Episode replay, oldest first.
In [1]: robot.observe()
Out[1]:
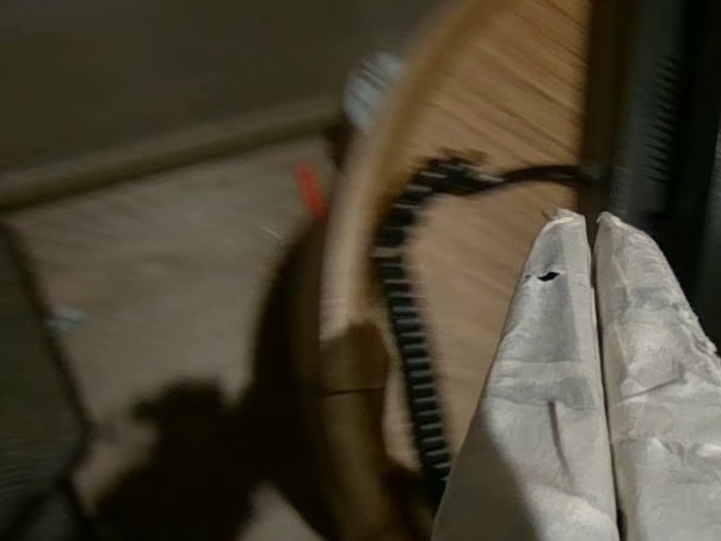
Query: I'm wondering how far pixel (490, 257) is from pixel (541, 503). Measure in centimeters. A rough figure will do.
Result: 25
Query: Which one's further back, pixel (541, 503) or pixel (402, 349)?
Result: pixel (402, 349)
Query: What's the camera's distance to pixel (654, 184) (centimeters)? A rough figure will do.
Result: 30
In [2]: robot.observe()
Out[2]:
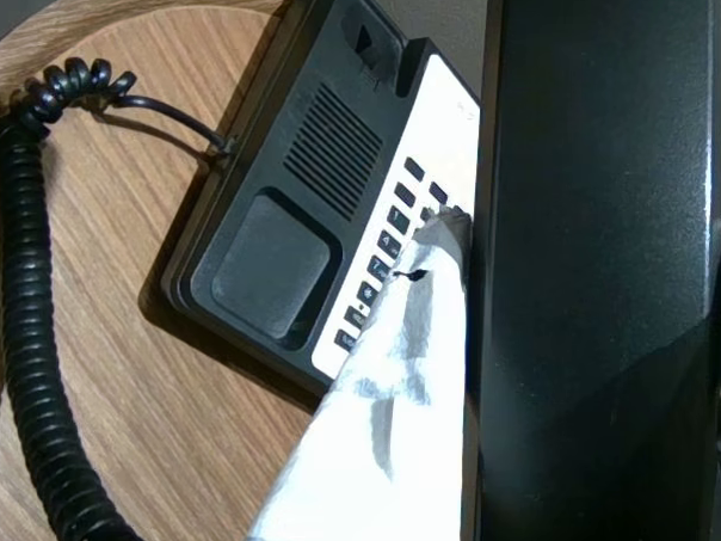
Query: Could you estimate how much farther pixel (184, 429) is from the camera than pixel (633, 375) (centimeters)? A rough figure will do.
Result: 26
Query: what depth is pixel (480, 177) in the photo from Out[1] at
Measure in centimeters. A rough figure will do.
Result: 33
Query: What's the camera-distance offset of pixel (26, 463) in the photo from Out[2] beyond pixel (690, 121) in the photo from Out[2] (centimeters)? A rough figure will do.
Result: 18
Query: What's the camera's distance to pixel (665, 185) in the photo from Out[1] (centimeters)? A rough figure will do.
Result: 30
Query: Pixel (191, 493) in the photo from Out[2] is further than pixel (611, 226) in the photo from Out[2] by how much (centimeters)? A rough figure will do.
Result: 26
